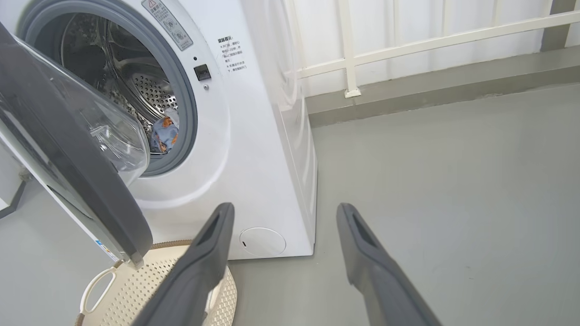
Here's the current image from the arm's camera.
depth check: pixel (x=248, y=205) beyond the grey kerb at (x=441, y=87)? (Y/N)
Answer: N.
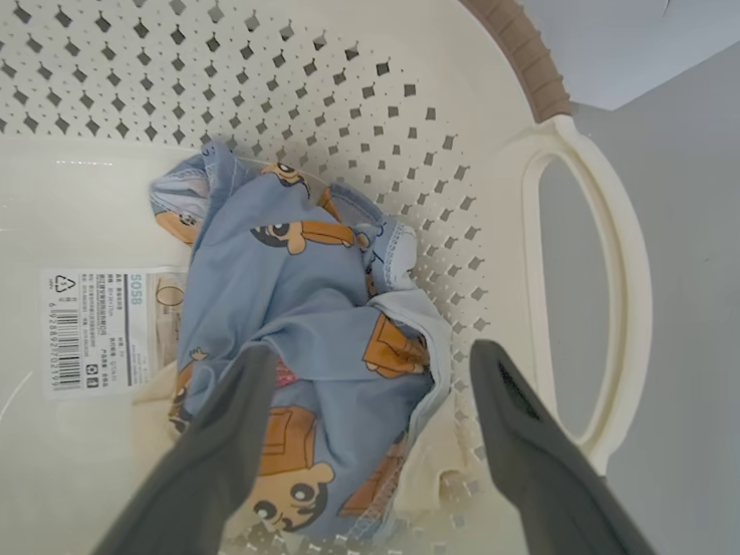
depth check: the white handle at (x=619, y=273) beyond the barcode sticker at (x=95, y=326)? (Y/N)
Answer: N.
